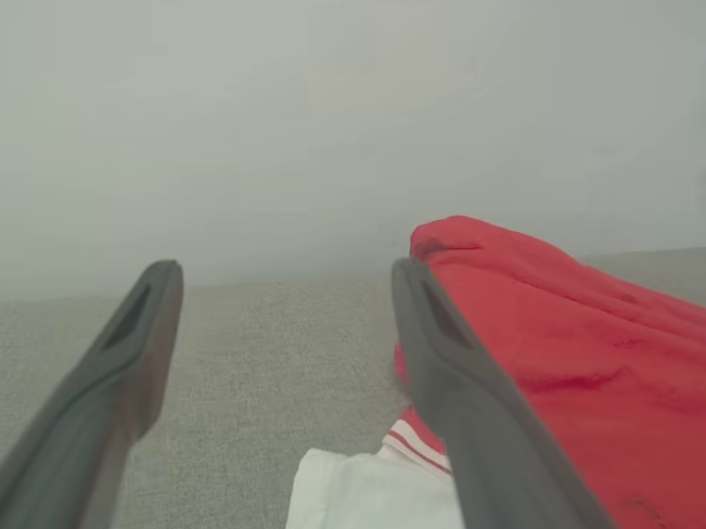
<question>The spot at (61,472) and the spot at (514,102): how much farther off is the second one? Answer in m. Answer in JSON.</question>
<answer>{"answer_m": 0.591}</answer>
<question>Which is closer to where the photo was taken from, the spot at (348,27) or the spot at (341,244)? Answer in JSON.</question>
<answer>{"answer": "spot at (348,27)"}</answer>
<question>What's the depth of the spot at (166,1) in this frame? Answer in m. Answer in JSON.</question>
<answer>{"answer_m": 0.493}</answer>
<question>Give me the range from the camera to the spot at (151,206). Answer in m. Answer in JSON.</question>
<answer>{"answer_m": 0.577}</answer>
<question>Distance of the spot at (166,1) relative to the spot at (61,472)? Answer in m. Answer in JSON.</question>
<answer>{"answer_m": 0.538}</answer>
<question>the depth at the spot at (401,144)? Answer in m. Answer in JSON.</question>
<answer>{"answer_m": 0.632}</answer>
